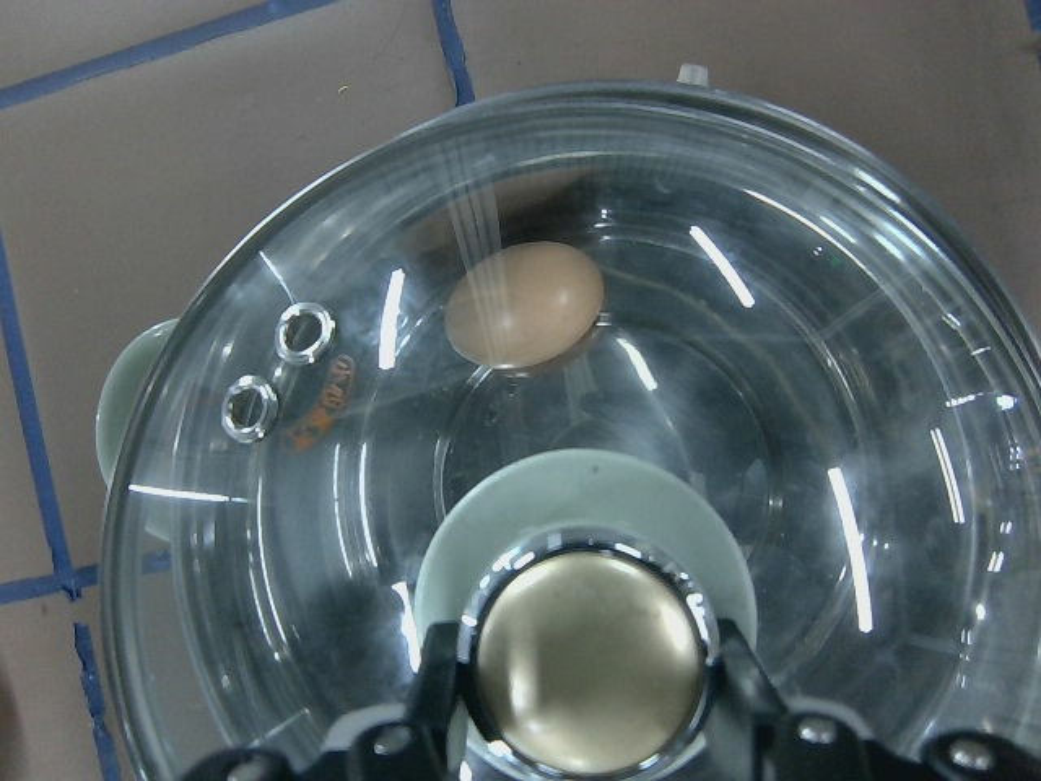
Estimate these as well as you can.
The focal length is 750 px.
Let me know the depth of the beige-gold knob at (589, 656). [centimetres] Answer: 13.6 cm
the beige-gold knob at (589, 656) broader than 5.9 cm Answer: no
